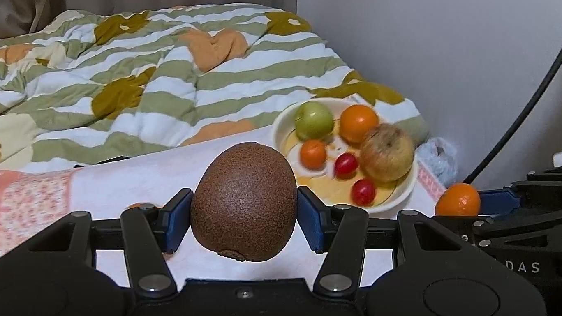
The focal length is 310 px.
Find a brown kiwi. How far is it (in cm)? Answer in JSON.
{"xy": [244, 199], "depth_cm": 12.9}
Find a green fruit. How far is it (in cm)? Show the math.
Position in the image: (315, 121)
Endpoints: (295, 122), (333, 118)
Span in the image = sqrt((333 - 295)^2 + (122 - 118)^2) = 38 px
Physical span: about 5.2 cm
Depth = focal length * physical span / span in the image = 310 * 5.2 / 38 = 42.4 cm
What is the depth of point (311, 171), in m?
0.38
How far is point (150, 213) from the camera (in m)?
0.11
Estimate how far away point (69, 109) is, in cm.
70.1
